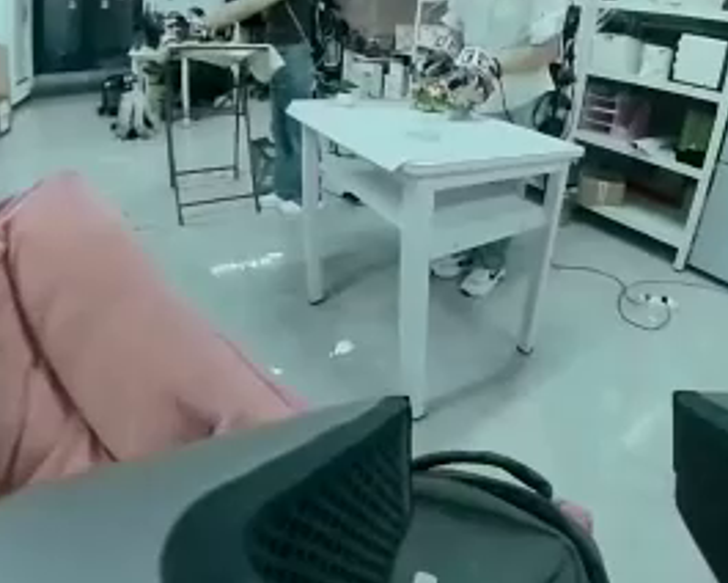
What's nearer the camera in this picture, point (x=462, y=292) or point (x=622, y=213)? That's point (x=462, y=292).
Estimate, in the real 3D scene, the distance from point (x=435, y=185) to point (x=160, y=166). Looks like 3.02 m.
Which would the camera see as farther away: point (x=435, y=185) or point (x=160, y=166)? Point (x=160, y=166) is farther.
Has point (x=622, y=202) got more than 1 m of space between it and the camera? Yes.
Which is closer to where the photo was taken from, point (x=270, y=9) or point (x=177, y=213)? Going with point (x=270, y=9).
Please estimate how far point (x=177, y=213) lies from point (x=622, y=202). About 2.73 m apart.
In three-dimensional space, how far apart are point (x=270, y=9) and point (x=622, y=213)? Looks like 2.31 m.
